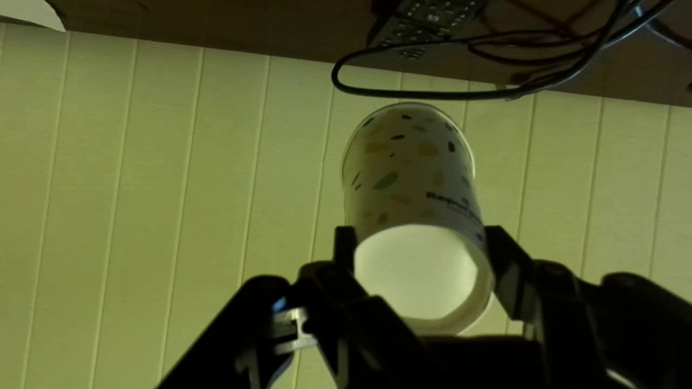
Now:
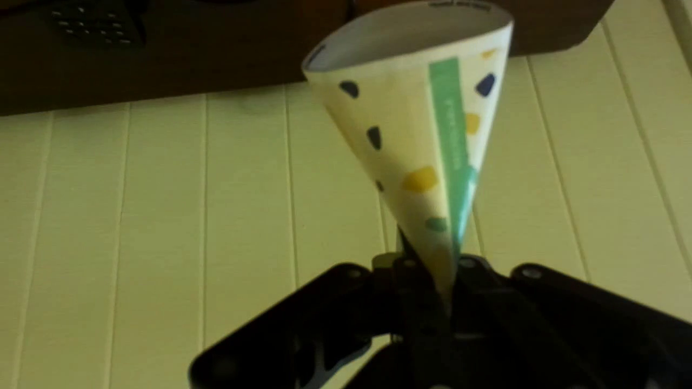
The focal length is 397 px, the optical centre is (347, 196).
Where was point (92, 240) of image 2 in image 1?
[294, 170]
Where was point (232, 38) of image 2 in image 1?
[467, 56]
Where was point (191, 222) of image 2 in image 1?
hidden
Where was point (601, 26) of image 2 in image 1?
out of view
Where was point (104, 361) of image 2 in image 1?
[299, 260]
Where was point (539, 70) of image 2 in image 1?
[670, 119]
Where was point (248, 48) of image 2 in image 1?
[471, 62]
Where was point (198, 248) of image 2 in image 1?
hidden
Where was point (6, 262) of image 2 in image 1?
[226, 171]
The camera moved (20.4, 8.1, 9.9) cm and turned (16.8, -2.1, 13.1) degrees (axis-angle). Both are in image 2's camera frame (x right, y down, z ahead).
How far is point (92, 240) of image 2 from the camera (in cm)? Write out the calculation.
Match in image 1: (294, 170)
Lens distortion: small
With the camera's turn undone = (294, 170) rotated by (-16.8, 2.1, -13.1) degrees = (316, 298)
Shift in x = 316 − 92 = 224 px
Pixels from centre = 316 − 347 = -31 px
Depth = (focal length × move right − pixels from centre × move ahead) ÷ shift = (397 × 20.4 − (-31) × 9.9) ÷ 224 = (8098.8 − (-306.9)) ÷ 224 = 8405.7 ÷ 224 = 37.5 cm
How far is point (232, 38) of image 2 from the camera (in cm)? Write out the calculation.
Match in image 1: (467, 56)
Lens distortion: small
With the camera's turn undone = (467, 56) rotated by (-16.8, 2.1, -13.1) degrees = (454, 153)
Shift in x = 454 − 232 = 222 px
Pixels from centre = 454 − 347 = 107 px
Depth = (focal length × move right − pixels from centre × move ahead) ÷ shift = (397 × 20.4 − 107 × 9.9) ÷ 222 = (8098.8 − 1059.3) ÷ 222 = 7039.5 ÷ 222 = 31.7 cm
